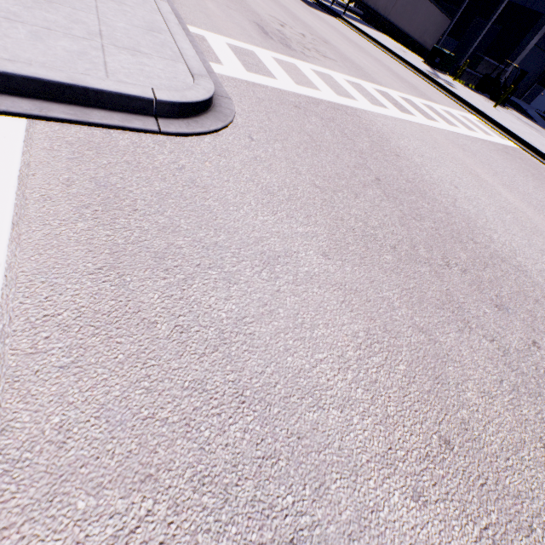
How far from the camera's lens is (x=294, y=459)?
1836 millimetres

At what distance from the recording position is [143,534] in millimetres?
1403

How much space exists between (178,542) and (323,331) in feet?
5.64

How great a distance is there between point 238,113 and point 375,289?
3925mm

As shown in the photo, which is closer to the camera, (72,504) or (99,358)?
(72,504)

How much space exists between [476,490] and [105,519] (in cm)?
258

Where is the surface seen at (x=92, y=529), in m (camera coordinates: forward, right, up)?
(1.36, -0.90, -1.28)

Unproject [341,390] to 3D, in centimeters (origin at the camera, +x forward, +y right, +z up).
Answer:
(226, 58, -98)

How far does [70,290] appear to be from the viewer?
203cm

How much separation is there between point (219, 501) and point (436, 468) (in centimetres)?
168

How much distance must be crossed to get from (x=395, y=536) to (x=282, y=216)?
119 inches

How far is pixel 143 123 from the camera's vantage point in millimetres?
3557

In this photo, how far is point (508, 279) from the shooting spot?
4398 millimetres

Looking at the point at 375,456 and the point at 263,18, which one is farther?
the point at 263,18

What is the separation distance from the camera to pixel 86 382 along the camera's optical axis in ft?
5.63

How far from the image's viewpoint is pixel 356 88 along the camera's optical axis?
29.7 feet

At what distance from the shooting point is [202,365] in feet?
6.59

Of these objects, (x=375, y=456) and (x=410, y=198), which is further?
(x=410, y=198)

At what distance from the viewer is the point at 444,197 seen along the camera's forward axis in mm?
5680

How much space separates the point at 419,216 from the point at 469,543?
4197 mm

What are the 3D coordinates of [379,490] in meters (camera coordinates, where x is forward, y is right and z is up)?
(1.89, 0.74, -1.51)

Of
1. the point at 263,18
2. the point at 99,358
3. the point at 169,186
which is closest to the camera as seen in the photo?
the point at 99,358

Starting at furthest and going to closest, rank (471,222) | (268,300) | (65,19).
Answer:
(471,222) → (65,19) → (268,300)
